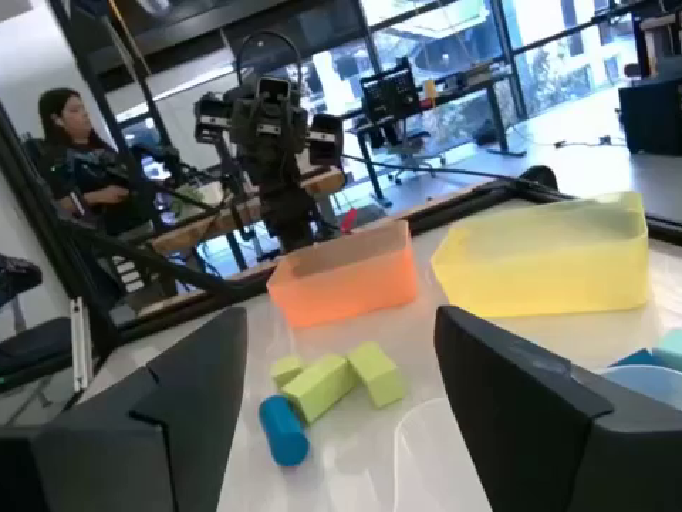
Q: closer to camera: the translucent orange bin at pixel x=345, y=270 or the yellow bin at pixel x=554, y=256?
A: yellow bin
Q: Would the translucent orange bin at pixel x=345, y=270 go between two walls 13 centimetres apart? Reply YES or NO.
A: NO
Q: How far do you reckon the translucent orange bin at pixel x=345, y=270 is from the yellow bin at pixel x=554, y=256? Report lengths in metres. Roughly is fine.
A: 0.22
